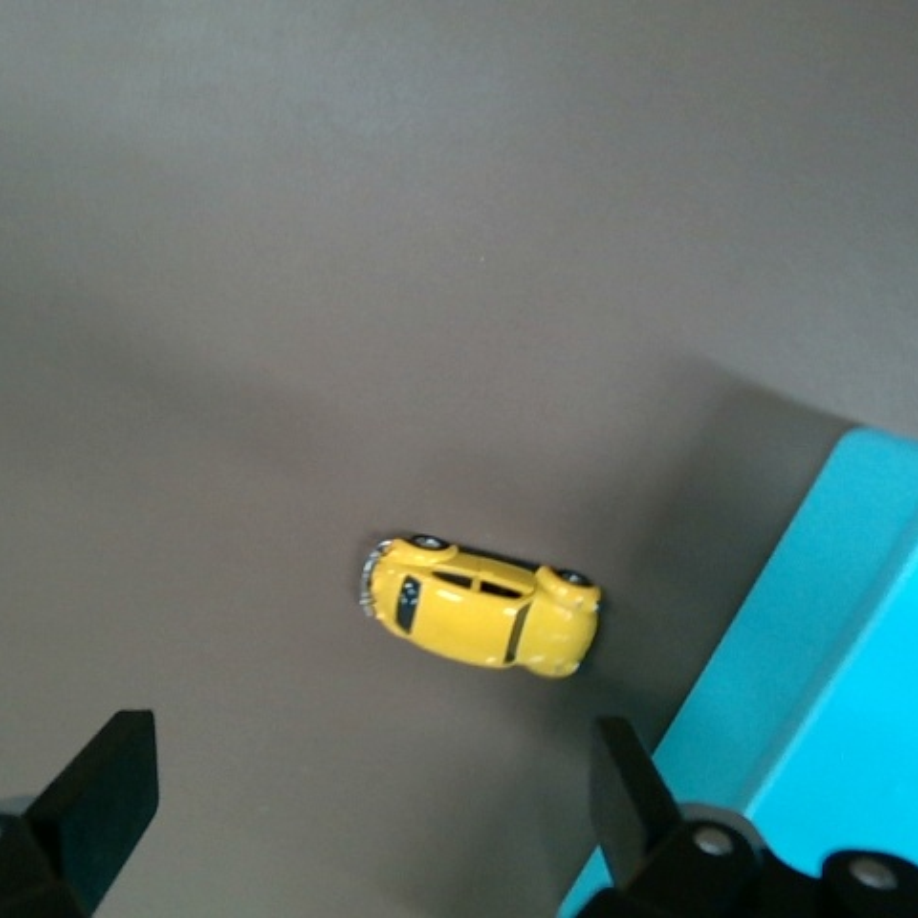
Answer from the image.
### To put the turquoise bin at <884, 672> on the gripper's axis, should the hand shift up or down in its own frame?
Down

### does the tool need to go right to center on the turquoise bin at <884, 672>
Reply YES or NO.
YES

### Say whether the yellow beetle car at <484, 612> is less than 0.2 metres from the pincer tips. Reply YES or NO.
YES

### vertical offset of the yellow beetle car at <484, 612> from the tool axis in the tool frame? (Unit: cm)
Down by 2.4 centimetres

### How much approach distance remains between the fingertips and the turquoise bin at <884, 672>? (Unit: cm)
Around 17.3 centimetres

